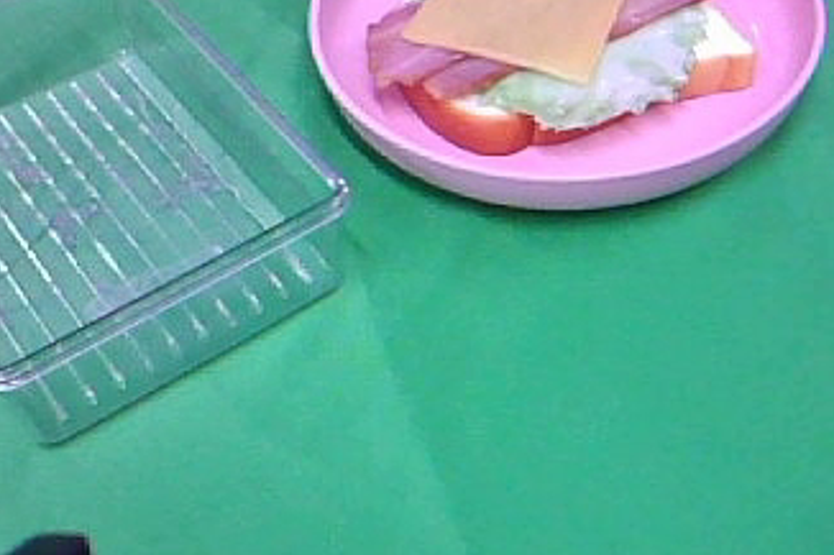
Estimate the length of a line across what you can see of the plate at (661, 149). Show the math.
Real span ≈ 20.8 cm
Edge pixels: (310, 33), (822, 33)
Span in the image = 822 − 310 = 512 px
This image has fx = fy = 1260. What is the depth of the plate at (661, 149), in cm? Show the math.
Depth = focal length × real span / span in the image = 1260 × 20.8 / 512 = 51.2 cm
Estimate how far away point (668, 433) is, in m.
0.422
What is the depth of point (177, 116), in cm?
53.1
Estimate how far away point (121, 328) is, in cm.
40.4
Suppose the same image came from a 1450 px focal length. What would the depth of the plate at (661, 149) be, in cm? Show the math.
Depth = focal length × real span / span in the image = 1450 × 20.8 / 512 = 58.9 cm
